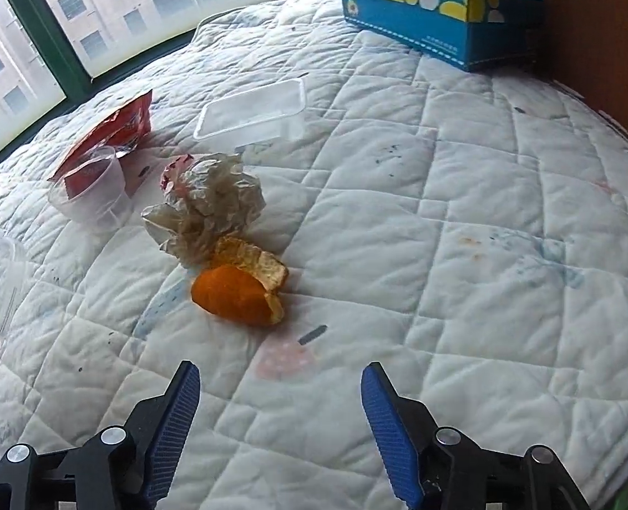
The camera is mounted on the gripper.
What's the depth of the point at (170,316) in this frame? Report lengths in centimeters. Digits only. 17.8
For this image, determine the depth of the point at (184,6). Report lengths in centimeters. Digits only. 47.8
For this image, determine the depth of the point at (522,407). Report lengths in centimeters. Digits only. 11.8
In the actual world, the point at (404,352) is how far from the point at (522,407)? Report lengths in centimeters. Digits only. 6.2
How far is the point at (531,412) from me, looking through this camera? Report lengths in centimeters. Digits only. 11.6
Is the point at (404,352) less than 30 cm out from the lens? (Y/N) Y
